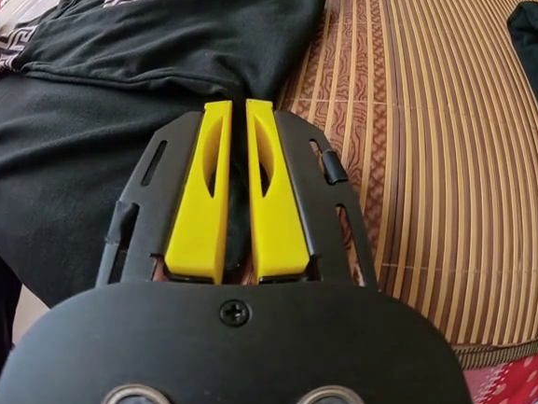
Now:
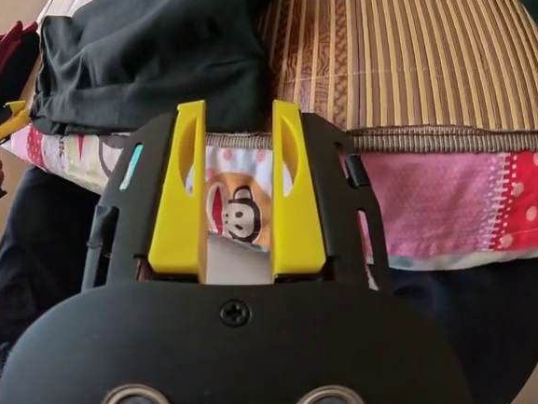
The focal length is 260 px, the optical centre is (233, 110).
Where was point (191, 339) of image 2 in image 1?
on the gripper
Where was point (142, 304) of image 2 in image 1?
on the gripper
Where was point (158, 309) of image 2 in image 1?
on the gripper
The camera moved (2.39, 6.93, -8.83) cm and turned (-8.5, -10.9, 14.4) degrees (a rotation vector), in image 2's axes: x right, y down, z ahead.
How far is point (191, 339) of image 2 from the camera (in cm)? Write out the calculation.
Match in image 1: it moves with the camera, so can't triangulate
Estimated depth ≈ 3.9 cm
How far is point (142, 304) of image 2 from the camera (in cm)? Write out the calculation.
Match in image 1: it moves with the camera, so can't triangulate
Estimated depth ≈ 4.5 cm
